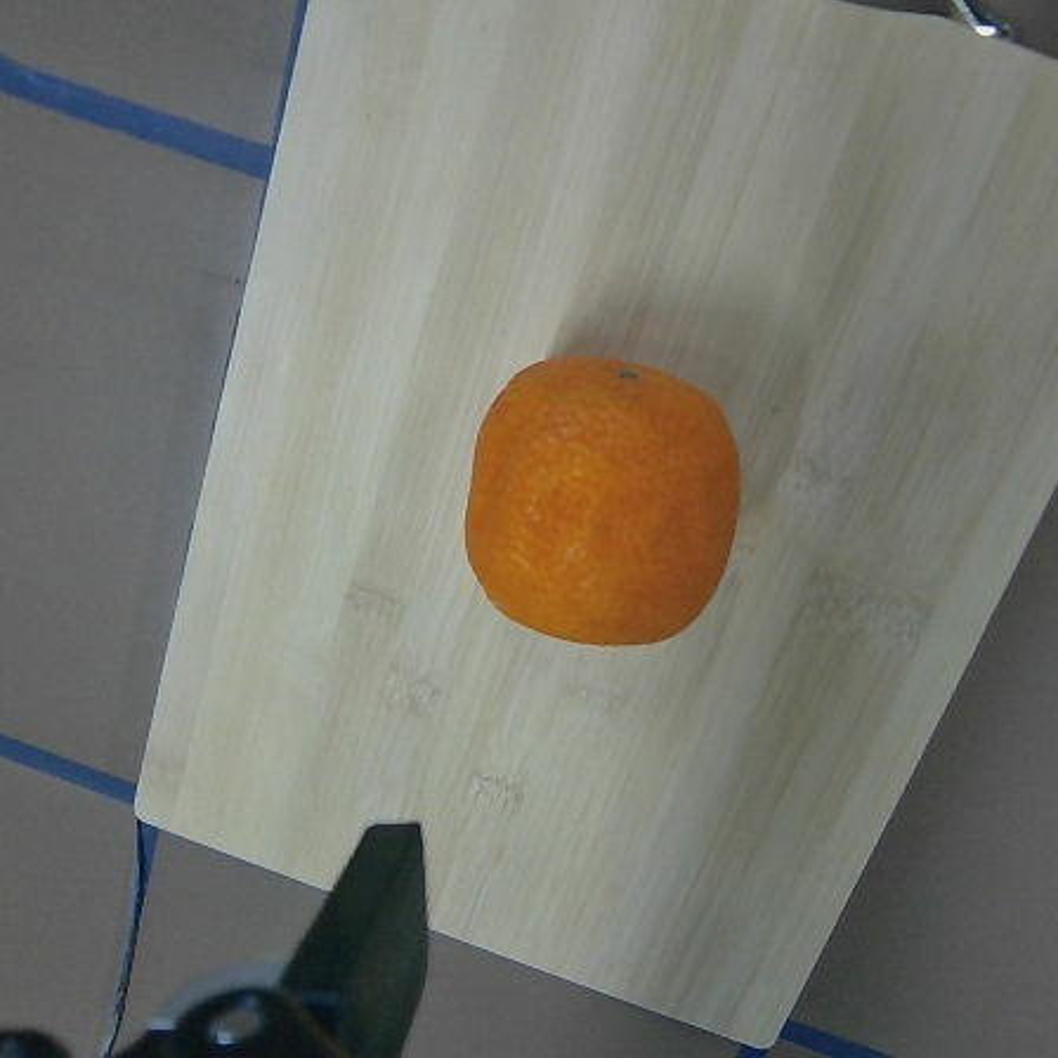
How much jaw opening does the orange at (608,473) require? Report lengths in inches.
2.6 inches
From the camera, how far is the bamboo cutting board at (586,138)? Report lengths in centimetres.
28.2 centimetres
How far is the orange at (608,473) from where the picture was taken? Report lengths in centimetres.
24.9 centimetres
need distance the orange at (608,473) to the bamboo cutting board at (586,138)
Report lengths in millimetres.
93 millimetres
